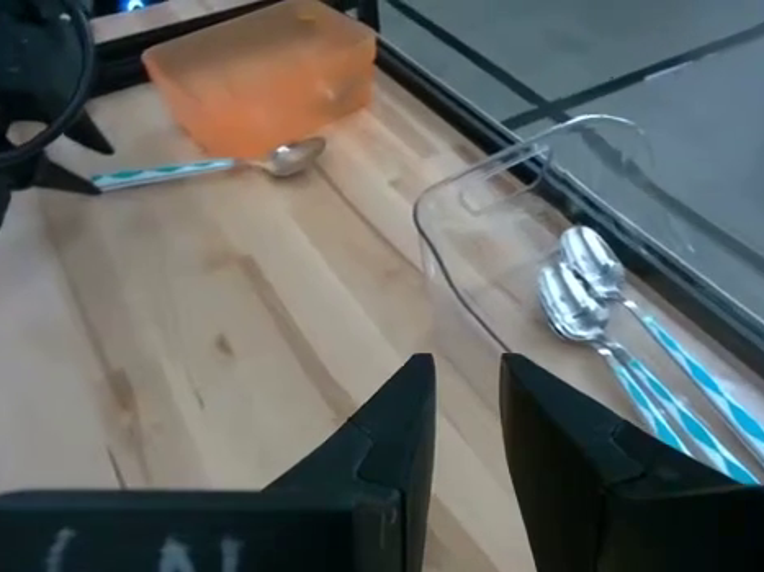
**Question:** If the teal handle at pixel (126, 178) stays put and the handover spoon at pixel (578, 317) is nudged so they separate, which way is the handover spoon at pixel (578, 317) nudged, right or left, as the camera sees it?
A. right
B. left
**Answer:** A

**Question:** Sweeping your gaze down the frame from its upper edge, which would you notice first, the teal handle at pixel (126, 178) or the handover spoon at pixel (578, 317)?
A. the teal handle
B. the handover spoon
**Answer:** A

**Question:** If this photo were mirrored left-to-right, would the teal handle at pixel (126, 178) then appear to the right of the handover spoon at pixel (578, 317)?
A. no
B. yes
**Answer:** B

